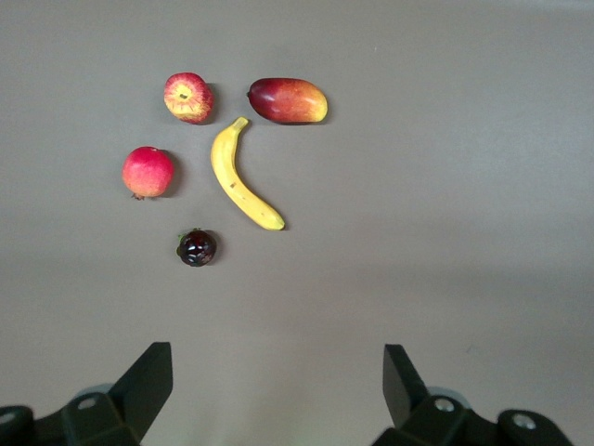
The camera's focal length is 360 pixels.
The banana lies roughly 42.5 centimeters from the fingertips.
